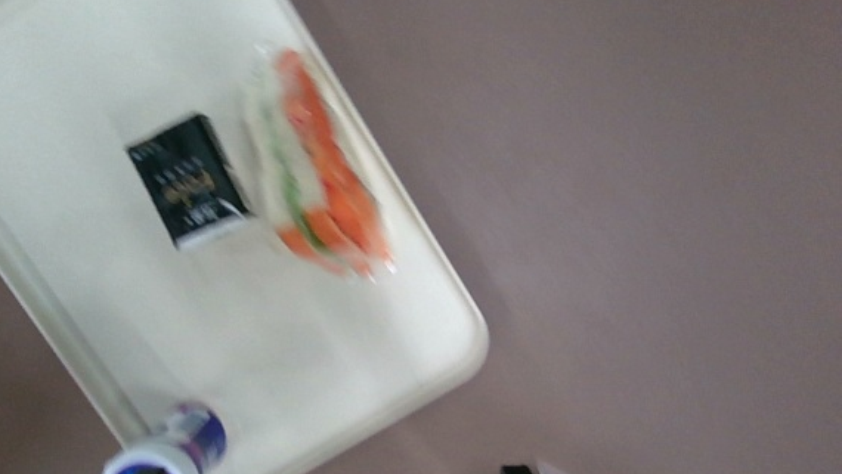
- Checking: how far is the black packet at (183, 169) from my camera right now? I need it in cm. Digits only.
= 35.7
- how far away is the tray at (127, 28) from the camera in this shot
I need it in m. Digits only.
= 0.372
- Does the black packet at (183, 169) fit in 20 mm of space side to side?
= nope
